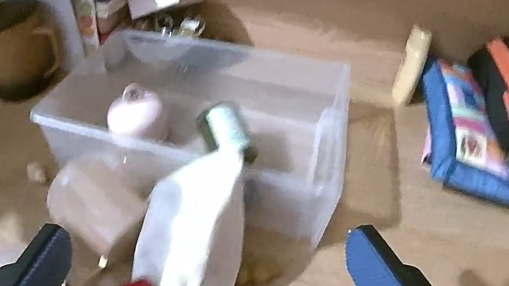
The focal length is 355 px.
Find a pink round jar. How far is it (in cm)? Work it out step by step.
Location: (137, 110)
Opposite edges: (109, 108), (168, 114)
Size in pixels = sqrt((168 - 109)^2 + (114 - 108)^2) = 59 px
Actual size ≈ 5.6 cm
Depth = focal length * actual size / size in pixels = 355 * 5.6 / 59 = 33.7 cm
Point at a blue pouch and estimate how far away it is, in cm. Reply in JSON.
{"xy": [470, 132], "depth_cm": 26.1}
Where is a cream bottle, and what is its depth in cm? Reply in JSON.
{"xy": [413, 63], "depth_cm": 34.6}
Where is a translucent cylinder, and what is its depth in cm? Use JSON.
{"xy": [93, 200], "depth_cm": 23.0}
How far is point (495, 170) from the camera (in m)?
0.243
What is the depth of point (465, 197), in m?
0.281
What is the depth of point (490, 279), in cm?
21.4
